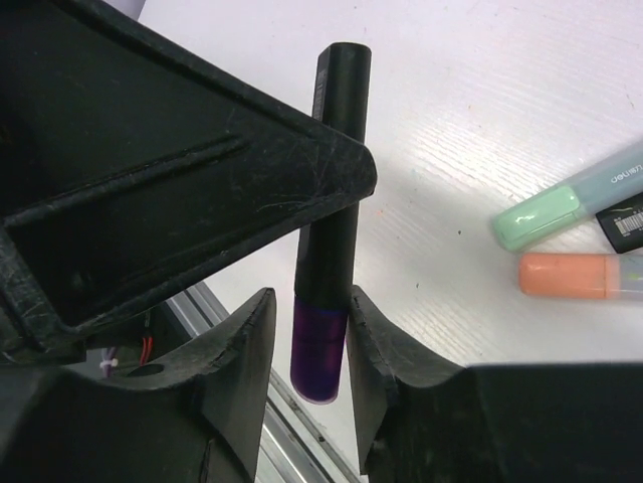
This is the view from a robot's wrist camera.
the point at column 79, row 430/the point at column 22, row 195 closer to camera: the point at column 79, row 430
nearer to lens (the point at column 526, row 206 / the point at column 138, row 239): the point at column 138, row 239
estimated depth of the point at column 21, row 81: 0.072 m
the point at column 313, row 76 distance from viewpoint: 0.334 m
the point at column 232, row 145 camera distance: 0.087 m
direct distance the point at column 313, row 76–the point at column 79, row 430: 0.338 m
